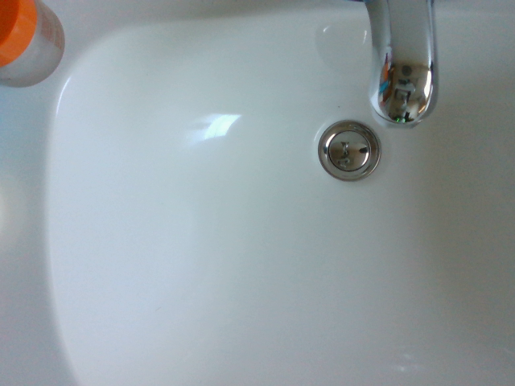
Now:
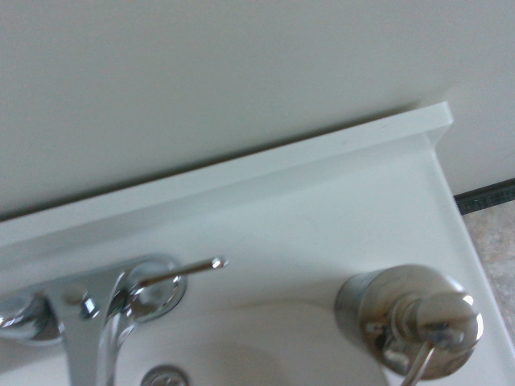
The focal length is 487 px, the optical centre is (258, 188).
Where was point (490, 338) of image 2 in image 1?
out of view
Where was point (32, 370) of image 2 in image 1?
[265, 13]
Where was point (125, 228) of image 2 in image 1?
out of view
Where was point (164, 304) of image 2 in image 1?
out of view
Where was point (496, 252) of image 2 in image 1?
out of view
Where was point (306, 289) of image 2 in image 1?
out of view
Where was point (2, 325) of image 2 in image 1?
out of view
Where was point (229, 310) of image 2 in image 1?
out of view
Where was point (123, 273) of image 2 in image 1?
out of view
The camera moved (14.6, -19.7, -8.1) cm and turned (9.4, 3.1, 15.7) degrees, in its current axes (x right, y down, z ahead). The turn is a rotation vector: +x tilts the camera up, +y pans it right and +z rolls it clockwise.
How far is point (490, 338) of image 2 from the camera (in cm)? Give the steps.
Same point in image 1: out of view, so can't triangulate
Depth ≈ 39.3 cm
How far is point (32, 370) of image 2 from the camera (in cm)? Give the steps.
Same point in image 1: (265, 13)
Lens distortion: small
Corrected for the turn = (265, 13) rotated by (-9.4, -3.1, -15.7) degrees = (204, 106)
Shift in y = 106 - 370 = -264 px
Pixels from centre = 106 - 188 = -82 px
Depth = (focal length * move down - pixels from centre * move ahead) / shift = (487 * (-19.7) - (-82) * (-8.1)) / (-264) = (-9593.9 - 664.2) / (-264) = -10258.1 / (-264) = 38.9 cm
